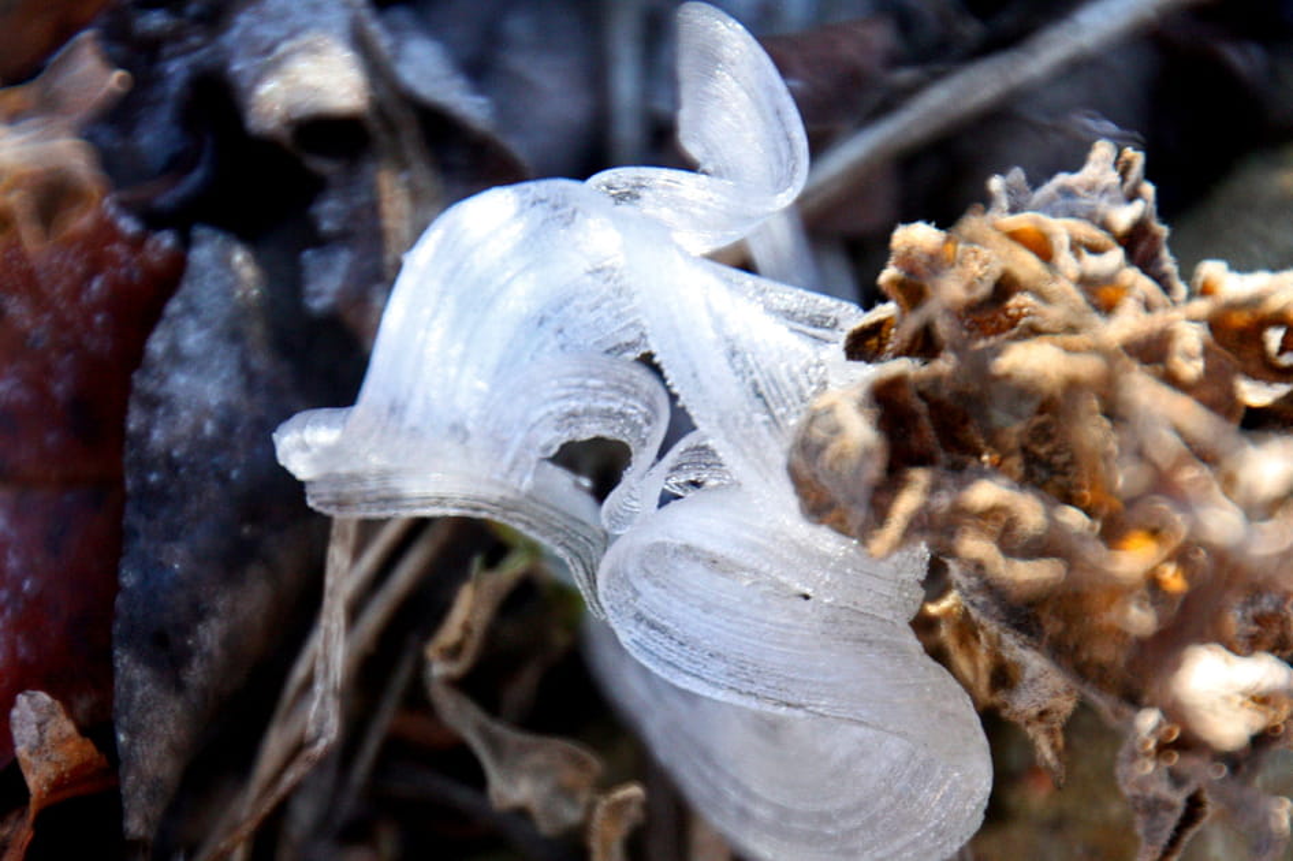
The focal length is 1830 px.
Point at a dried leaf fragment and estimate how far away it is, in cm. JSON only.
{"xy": [524, 764], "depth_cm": 16.3}
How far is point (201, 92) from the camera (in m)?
0.165
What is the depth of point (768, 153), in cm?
14.0
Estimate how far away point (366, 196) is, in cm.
16.2
